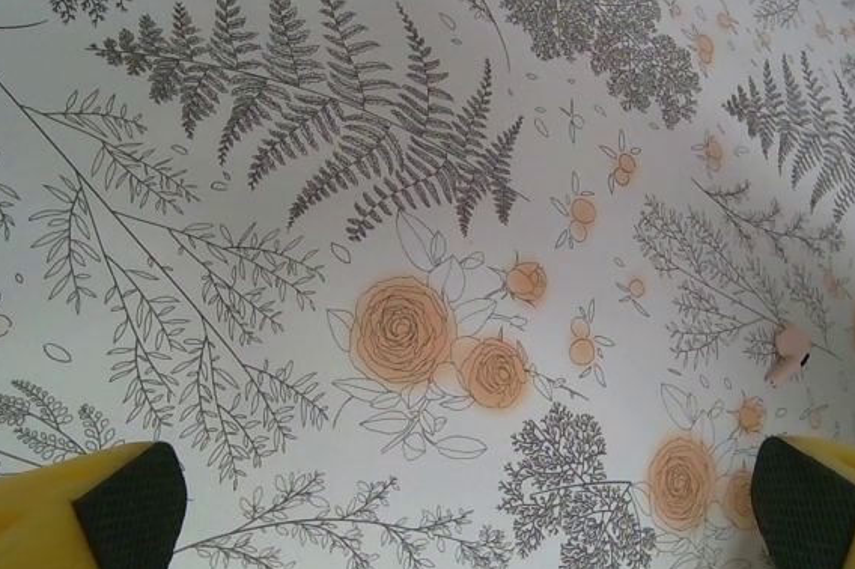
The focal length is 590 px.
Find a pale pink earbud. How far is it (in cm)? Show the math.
Position in the image: (792, 345)
Edges: (784, 381), (797, 328)
Size in the image = √((797 - 784)² + (381 - 328)²) = 55 px
Physical size ≈ 2.8 cm
Depth = focal length × physical size / size in the image = 590 × 2.8 / 55 = 30.0 cm
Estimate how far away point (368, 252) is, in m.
0.214
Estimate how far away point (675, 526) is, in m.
0.254
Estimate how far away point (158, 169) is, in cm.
18.9
